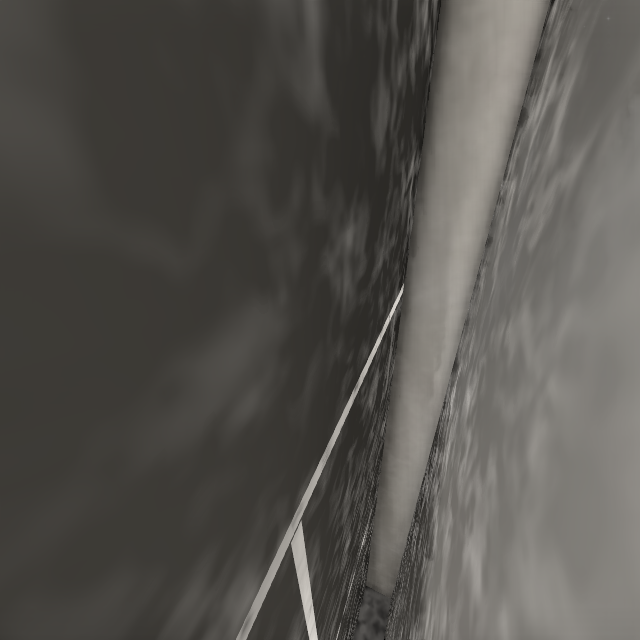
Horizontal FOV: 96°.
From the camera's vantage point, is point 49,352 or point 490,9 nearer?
point 49,352

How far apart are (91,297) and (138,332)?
0.012m

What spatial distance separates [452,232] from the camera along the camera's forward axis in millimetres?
406

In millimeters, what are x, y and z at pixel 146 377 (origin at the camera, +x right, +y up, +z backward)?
(-39, -13, -65)

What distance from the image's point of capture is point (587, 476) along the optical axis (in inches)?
2.94

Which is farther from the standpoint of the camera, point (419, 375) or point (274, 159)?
point (419, 375)

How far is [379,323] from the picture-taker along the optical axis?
32.4cm

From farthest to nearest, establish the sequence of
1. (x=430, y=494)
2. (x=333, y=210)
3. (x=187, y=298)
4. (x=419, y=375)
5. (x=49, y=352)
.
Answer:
(x=419, y=375)
(x=430, y=494)
(x=333, y=210)
(x=187, y=298)
(x=49, y=352)

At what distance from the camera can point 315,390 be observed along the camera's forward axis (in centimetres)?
17.0

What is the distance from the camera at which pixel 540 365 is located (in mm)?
120

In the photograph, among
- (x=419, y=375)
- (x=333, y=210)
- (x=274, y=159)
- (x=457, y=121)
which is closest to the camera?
(x=274, y=159)

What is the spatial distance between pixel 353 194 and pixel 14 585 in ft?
0.593

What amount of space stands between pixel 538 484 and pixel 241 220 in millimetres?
132

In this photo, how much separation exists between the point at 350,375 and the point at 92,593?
0.196 meters

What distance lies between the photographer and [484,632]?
0.122m

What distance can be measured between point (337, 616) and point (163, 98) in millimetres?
679

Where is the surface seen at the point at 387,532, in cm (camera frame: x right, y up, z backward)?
(20.6, -65.0, -88.2)

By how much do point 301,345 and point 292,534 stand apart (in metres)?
0.129

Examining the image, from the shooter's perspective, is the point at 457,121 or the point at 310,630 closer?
the point at 310,630

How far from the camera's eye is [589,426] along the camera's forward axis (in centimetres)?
7.8

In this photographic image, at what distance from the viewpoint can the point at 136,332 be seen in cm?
6.0

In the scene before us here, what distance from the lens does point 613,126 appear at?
0.325ft

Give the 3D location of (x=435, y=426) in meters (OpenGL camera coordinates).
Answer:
(0.238, -0.219, -0.595)
